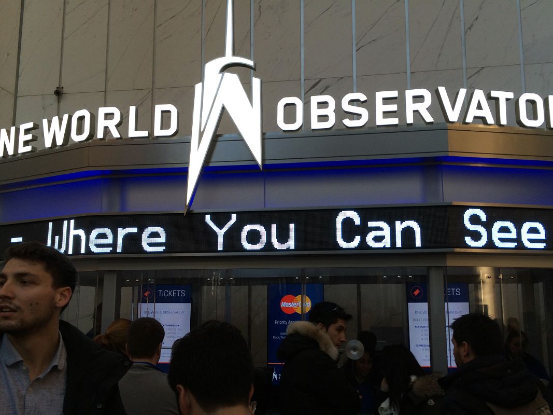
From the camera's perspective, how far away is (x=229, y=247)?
6864mm

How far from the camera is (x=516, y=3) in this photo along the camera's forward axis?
997 cm

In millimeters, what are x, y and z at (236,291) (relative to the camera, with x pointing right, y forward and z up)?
(-482, 7223, -1005)

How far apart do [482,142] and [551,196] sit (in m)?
1.21

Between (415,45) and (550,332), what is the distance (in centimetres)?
555

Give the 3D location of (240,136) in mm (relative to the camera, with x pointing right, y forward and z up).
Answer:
(-422, 7140, 841)

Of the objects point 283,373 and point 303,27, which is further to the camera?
point 303,27

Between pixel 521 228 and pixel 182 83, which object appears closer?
pixel 521 228

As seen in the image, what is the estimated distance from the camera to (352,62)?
34.4ft

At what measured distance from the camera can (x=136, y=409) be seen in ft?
9.58

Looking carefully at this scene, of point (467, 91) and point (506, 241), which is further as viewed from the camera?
point (467, 91)

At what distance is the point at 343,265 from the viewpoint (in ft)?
22.4

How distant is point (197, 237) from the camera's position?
693 centimetres

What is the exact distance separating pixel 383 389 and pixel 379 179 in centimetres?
334

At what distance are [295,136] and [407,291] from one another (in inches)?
86.2

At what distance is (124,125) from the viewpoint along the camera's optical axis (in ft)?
35.5

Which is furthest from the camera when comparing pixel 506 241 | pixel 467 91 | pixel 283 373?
pixel 467 91

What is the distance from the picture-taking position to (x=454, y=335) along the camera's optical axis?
2.99 meters

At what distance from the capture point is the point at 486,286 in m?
6.79

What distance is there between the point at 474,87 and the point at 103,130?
6176 mm

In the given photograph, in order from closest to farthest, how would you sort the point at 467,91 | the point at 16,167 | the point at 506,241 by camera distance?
the point at 506,241 → the point at 16,167 → the point at 467,91

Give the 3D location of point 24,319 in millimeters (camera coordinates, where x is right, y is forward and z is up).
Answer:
(-858, 2074, -383)

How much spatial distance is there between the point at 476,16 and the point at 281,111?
16.6ft
